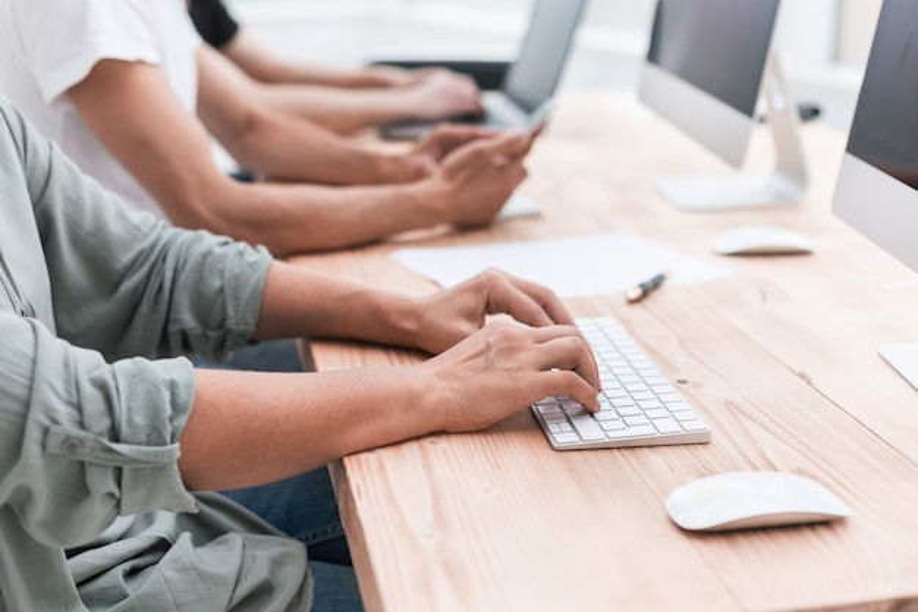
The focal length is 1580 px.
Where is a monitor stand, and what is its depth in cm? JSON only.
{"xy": [745, 184], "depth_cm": 173.9}
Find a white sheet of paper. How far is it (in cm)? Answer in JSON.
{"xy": [565, 263], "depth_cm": 147.4}
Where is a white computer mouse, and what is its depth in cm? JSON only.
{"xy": [751, 502], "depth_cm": 99.8}
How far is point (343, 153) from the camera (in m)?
1.81
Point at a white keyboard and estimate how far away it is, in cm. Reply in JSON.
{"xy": [622, 401], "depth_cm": 114.9}
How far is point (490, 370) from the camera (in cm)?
113.0
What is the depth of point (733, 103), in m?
1.63
